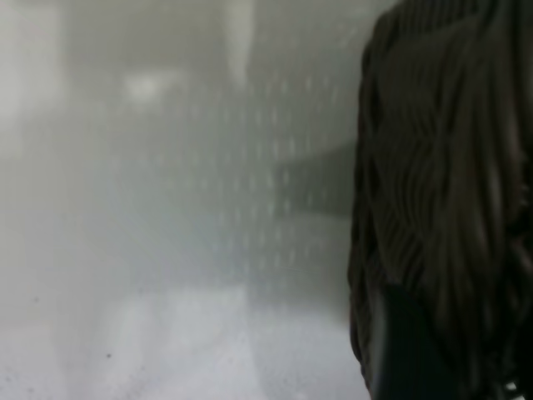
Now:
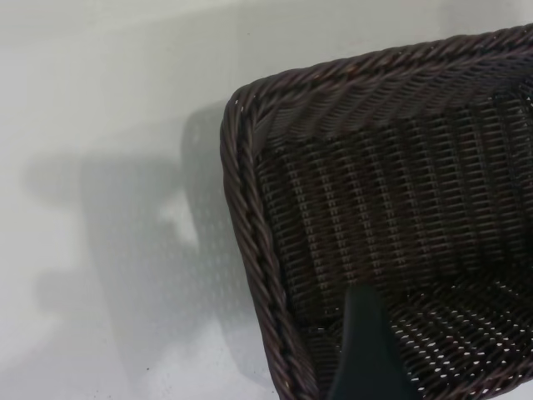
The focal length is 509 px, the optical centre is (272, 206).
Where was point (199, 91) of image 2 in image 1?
out of view
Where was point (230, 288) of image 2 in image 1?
[287, 239]
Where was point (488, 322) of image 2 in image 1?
out of view
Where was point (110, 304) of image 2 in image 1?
[67, 225]
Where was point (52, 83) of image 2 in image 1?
out of view
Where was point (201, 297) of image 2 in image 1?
[235, 244]
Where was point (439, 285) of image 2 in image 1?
out of view
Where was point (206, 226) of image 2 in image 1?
[277, 120]
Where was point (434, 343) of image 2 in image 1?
out of view
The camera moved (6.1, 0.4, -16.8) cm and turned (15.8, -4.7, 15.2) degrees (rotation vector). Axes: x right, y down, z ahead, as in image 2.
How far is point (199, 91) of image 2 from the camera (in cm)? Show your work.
In image 1: out of view, so can't triangulate
Depth by eye: about 35.3 cm
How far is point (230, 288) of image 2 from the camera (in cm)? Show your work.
In image 1: (287, 239)
Lens distortion: small
Without the rotation = (287, 239) rotated by (-15.8, 4.7, -15.2) degrees = (359, 374)
Parallax in x = 359 - 230 = 129 px
Pixels from centre = 359 - 272 = 87 px
Depth = (focal length * move right - pixels from centre * move ahead) / parallax = (509 * 6.1 - 87 * (-16.8)) / 129 = (3104.9 - (-1461.6)) / 129 = 4566.5 / 129 = 35.4 cm
